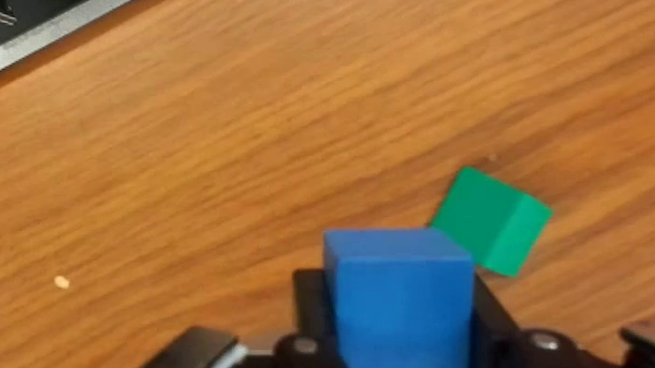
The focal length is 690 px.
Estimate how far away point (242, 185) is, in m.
0.257
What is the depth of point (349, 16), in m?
0.242
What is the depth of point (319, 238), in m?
0.262
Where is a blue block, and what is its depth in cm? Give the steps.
Position in the image: (399, 269)
Edges: (334, 310), (471, 307)
Size in pixels = √((471 − 334)² + (310 − 307)²) = 137 px
Physical size ≈ 2.9 cm
Depth = focal length × physical size / size in pixels = 690 × 2.9 / 137 = 14.6 cm
